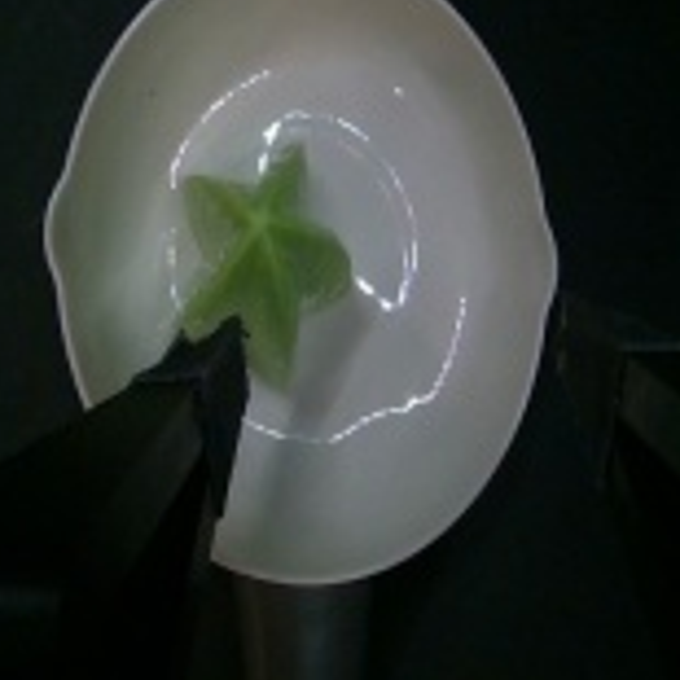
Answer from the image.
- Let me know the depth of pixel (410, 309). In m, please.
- approx. 0.183 meters
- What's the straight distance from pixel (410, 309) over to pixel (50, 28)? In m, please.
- approx. 0.109 meters
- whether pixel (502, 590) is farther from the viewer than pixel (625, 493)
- yes
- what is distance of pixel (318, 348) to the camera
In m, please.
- approx. 0.181 meters
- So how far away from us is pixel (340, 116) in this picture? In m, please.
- approx. 0.184 meters
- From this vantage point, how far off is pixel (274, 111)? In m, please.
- approx. 0.181 meters
